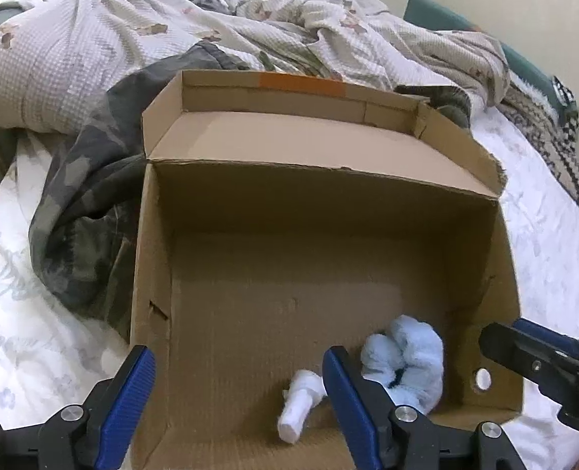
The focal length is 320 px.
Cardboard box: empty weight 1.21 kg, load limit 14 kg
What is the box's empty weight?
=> 1.21 kg
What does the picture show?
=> A robot gripper with blue fingers reaches over an open cardboard box holding a small white object and a light blue plush-like item, with rumpled fabric around the box.
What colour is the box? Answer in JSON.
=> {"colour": "brown"}
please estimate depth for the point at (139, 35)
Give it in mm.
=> Approx. 368 mm
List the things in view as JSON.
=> ["cardboard box", "small white object", "light blue plush-like item", "dark crumpled fabric", "light rumpled fabric", "gripper fingers"]
